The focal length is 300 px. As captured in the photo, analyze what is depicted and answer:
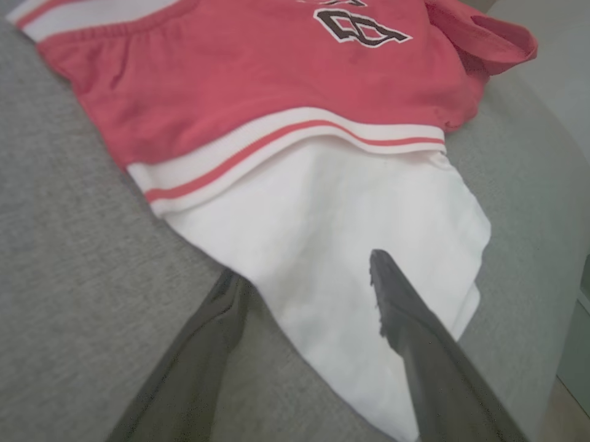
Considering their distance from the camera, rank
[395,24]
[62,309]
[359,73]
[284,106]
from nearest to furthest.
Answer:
[62,309], [284,106], [359,73], [395,24]

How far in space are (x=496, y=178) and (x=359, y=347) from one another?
0.584 feet

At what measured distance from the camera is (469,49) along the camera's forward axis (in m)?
0.233

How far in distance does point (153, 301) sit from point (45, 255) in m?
0.030

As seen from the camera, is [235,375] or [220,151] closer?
[235,375]

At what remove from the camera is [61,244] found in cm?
8.2

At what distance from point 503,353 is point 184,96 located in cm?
18.8

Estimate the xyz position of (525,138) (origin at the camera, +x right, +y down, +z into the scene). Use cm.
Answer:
(22.1, -8.0, 27.5)

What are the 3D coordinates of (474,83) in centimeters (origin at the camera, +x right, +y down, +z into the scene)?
(14.6, -11.2, 23.8)

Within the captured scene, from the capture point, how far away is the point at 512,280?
0.558 ft

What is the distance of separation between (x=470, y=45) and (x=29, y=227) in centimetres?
29.3

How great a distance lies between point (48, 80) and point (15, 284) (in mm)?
69

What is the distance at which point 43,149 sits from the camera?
9.1cm

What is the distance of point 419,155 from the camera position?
0.156m

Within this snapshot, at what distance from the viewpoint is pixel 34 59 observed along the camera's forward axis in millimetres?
103

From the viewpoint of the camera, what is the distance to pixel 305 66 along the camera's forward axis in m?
0.155

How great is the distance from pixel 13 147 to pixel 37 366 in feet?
0.204

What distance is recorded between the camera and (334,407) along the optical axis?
9.3 centimetres

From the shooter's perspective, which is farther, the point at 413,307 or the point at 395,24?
the point at 395,24

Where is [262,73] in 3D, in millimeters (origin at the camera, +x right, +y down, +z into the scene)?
(-14, -64, 133)

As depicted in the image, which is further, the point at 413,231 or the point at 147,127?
the point at 413,231

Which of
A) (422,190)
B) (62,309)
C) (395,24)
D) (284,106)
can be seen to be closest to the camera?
(62,309)

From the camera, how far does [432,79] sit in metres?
0.188
